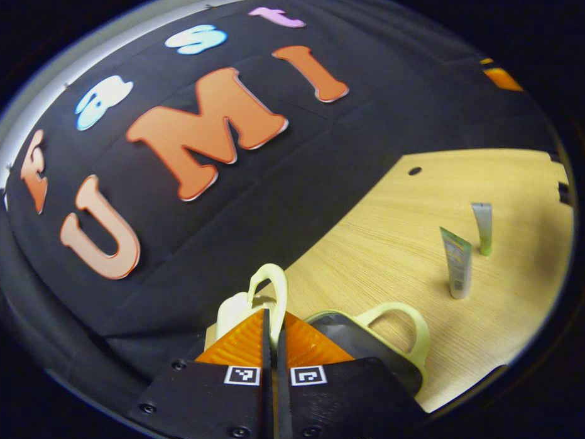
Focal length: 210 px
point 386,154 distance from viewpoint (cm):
74.0
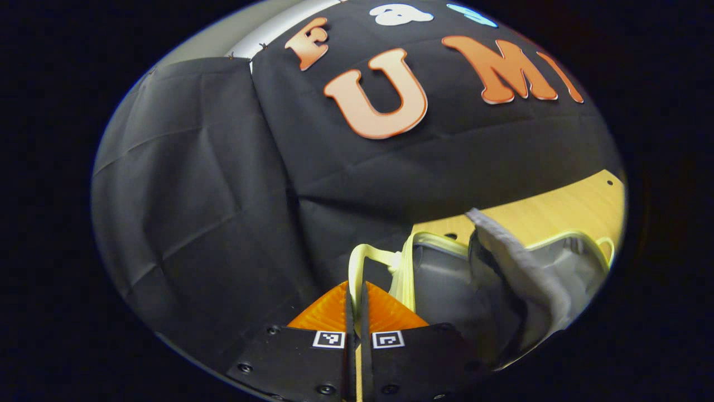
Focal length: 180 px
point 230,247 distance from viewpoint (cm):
44.8
